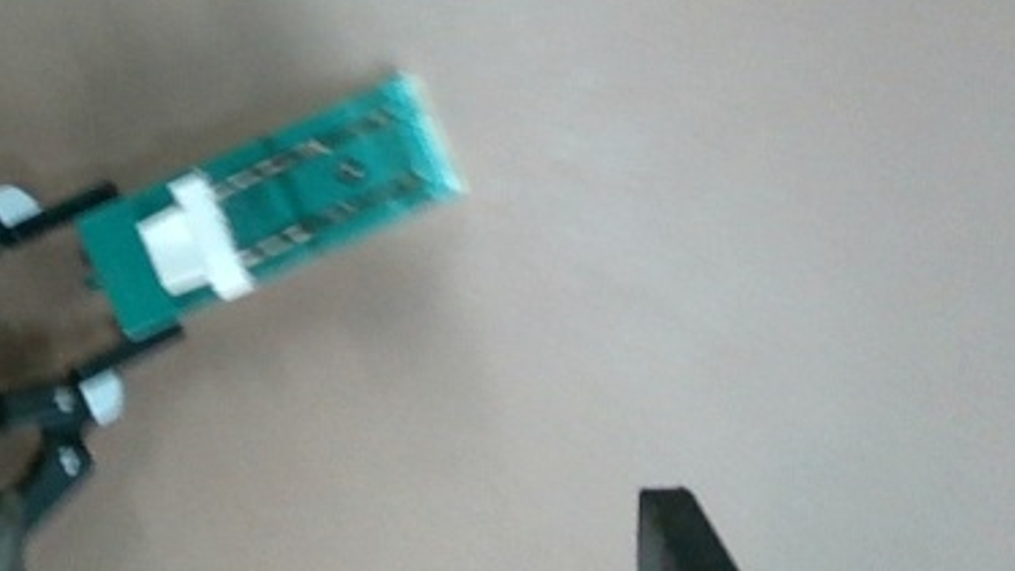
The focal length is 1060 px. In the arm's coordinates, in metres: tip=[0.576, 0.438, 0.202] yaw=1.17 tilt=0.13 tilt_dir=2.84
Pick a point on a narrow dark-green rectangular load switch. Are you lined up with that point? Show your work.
Narrow dark-green rectangular load switch: at (191, 243)
Spot straight below the gripper: (368, 315)
Offset right in the picture ≈ -0.055 m
Offset up in the picture ≈ 0.029 m
Picture right, in the arm's axes = (cos(yaw), sin(yaw)) = (cos(1.17), sin(1.17)) = (0.390, 0.921)
Picture up, in the arm's axes = (-sin(yaw), cos(yaw)) = (-0.921, 0.390)
Move = offset right · picture right + offset up · picture up = -0.055 · (0.390, 0.921) + 0.029 · (-0.921, 0.390) = (-0.048, -0.039) m
New position = tip + move = (0.576, 0.438) + (-0.048, -0.039) = (0.528, 0.399) m
Length of the move = √((-0.048)² + (-0.039)²) = 0.062 m
Lined up (within 0.02 m)? 0.062 ≥ 0.02, so no
